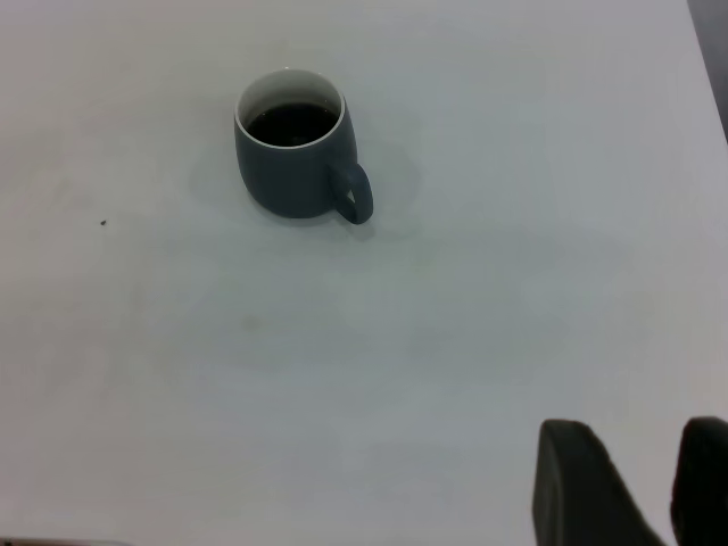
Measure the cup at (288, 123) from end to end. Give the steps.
Real size ≈ 11.7 cm
Opposite edges: (274, 71), (315, 215)
Size in pixels = √((315 − 274)² + (215 − 71)²) = 150 px
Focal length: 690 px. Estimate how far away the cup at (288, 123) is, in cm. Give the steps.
Depth = focal length × real size / size in pixels = 690 × 11.7 / 150 = 53.8 cm
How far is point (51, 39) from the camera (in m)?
0.662
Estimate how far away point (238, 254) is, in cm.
54.7
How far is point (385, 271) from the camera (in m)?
0.541
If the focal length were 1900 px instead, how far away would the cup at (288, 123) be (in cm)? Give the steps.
Depth = focal length × real size / size in pixels = 1900 × 11.7 / 150 = 148.2 cm
